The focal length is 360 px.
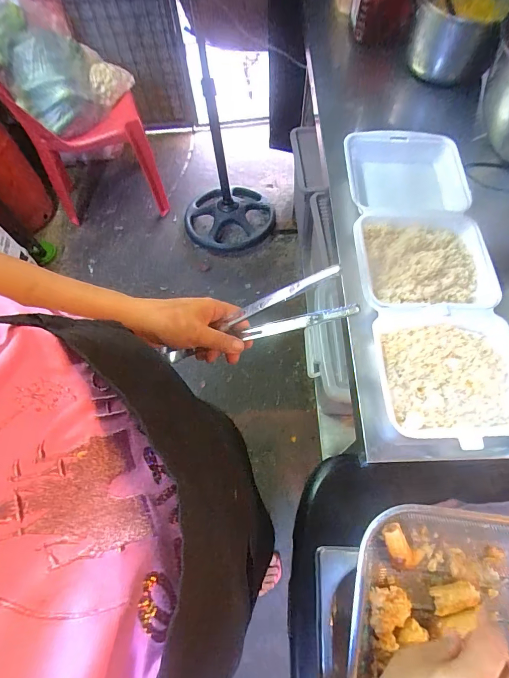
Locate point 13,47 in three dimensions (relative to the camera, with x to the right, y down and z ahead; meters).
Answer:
(-0.815, -0.990, 1.284)

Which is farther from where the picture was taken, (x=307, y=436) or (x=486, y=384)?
(x=307, y=436)

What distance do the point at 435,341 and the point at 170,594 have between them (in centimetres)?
42.0

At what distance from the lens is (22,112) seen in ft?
4.12

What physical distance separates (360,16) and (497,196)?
535mm

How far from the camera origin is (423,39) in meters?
0.69

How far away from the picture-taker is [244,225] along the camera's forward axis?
154.8 cm

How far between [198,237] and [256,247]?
256mm

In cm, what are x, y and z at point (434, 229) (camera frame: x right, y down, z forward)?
(27.1, -16.3, 53.2)

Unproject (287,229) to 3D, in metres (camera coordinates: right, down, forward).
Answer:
(0.143, -0.457, 1.516)

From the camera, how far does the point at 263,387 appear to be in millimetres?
1270

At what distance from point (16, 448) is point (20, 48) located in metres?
1.66

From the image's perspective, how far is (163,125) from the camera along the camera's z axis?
173.9cm

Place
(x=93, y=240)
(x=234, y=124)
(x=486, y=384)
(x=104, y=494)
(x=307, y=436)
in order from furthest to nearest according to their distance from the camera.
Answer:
(x=234, y=124), (x=93, y=240), (x=307, y=436), (x=486, y=384), (x=104, y=494)

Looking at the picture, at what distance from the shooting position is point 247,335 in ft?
1.42

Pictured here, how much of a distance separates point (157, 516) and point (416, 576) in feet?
1.01

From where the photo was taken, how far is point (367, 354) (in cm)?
52.6

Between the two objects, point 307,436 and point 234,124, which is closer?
point 307,436

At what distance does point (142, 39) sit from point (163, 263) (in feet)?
3.19

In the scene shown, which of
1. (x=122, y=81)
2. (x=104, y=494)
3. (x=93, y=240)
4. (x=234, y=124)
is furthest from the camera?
(x=234, y=124)

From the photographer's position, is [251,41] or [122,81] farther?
[122,81]

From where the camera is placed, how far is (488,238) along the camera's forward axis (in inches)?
24.86

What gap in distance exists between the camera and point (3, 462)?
170 mm
